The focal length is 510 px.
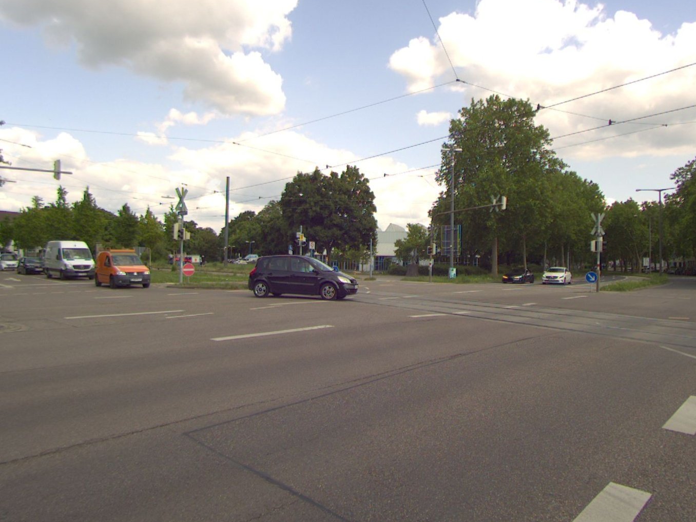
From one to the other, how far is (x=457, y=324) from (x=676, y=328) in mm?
5088

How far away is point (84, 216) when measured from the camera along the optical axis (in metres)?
40.7

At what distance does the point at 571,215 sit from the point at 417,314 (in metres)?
66.2

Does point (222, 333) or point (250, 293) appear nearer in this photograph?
point (222, 333)

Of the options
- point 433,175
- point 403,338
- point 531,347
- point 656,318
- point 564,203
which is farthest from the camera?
point 564,203

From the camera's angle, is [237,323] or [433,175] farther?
[433,175]

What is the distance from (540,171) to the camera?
52220 mm

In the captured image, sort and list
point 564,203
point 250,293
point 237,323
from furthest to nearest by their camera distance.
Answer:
point 564,203
point 250,293
point 237,323

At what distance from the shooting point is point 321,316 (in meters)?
11.9

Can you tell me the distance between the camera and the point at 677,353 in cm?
801

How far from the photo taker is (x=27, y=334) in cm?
866

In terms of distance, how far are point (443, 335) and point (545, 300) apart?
11049 millimetres

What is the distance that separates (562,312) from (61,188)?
46.4m

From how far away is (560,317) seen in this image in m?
12.9

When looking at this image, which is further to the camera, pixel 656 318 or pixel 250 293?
pixel 250 293

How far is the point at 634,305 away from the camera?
1677 centimetres

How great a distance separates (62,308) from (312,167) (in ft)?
160

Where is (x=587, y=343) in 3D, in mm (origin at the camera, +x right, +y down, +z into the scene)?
(4118, 1363, 8782)

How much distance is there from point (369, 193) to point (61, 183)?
33739 millimetres

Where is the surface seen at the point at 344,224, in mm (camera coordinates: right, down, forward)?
(-430, -4092, 59005)

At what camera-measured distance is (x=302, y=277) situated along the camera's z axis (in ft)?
61.0

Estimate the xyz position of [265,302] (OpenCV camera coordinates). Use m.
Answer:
(-2.47, 1.19, 15.03)

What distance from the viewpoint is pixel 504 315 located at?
13275mm
